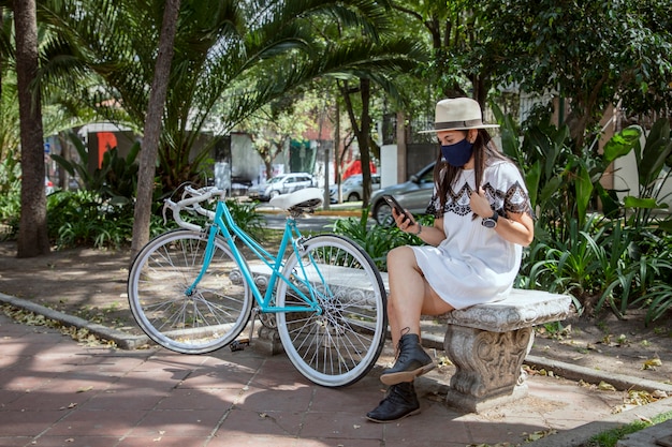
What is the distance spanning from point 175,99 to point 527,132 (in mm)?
5886

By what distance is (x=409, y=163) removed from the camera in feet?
88.4

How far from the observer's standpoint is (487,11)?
7.65 meters

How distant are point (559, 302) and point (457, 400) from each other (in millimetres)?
748

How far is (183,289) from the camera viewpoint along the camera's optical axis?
205 inches

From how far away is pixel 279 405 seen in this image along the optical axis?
13.0ft

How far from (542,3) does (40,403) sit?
5492 mm

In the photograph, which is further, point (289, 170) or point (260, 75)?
point (289, 170)

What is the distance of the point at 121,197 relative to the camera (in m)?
11.5

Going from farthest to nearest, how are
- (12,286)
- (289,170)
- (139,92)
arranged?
(289,170)
(139,92)
(12,286)

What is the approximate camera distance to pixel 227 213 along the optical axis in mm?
4973

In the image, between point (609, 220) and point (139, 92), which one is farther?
point (139, 92)

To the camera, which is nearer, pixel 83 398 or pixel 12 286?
pixel 83 398

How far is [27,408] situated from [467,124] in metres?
2.79

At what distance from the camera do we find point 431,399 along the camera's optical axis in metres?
4.07

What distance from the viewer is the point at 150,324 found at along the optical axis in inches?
202

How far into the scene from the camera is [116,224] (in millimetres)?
11438

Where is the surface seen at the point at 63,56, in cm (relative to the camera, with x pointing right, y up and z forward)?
(-374, 230, 1013)

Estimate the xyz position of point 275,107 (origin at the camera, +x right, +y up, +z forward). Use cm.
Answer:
(-197, 377, 2395)

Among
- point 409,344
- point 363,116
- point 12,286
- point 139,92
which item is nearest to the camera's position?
point 409,344

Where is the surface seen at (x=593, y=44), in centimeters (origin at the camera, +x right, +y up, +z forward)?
(236, 164, 676)

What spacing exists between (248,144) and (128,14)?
106 feet

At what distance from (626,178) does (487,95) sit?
364 inches
